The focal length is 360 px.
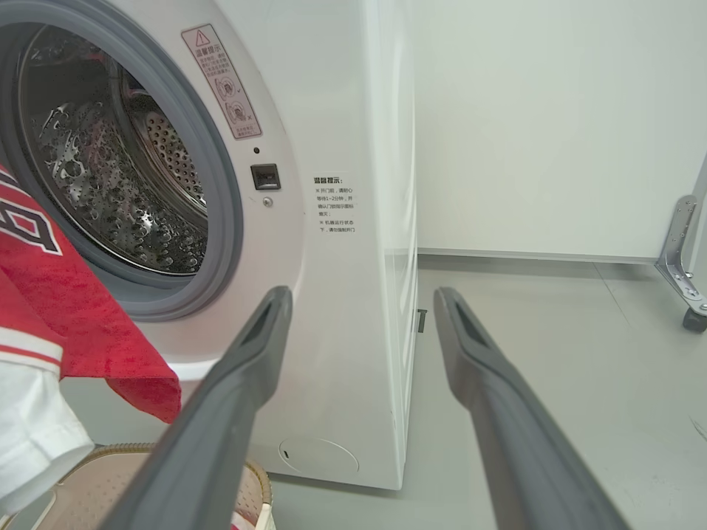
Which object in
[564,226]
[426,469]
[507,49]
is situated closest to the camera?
[426,469]

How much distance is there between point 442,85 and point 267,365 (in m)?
0.793

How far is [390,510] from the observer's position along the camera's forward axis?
0.493m

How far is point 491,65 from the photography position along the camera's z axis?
2.296 feet

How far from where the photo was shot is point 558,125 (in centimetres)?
73.1

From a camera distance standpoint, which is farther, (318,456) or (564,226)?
(564,226)

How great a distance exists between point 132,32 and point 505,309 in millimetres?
837

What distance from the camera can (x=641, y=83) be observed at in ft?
2.158

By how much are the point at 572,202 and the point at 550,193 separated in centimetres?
5.5

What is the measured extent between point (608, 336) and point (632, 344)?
4.2 cm

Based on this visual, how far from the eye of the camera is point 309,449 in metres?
0.467

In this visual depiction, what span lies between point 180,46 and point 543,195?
2.599 ft

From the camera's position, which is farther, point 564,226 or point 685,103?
point 564,226

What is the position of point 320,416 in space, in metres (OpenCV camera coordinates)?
(-0.039, 0.178, 0.423)

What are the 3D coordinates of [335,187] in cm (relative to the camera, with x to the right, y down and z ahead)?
(-1.4, -5.7, 26.7)

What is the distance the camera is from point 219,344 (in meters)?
0.415

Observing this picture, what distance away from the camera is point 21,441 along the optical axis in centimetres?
16.3

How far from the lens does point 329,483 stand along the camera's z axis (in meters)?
0.530

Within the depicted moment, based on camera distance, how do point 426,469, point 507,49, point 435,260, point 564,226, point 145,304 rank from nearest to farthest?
point 145,304
point 426,469
point 507,49
point 564,226
point 435,260

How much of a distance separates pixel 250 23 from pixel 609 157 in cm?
79.3

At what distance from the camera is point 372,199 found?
0.267 metres

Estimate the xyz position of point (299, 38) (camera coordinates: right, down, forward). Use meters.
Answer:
(-0.033, -0.139, 0.219)
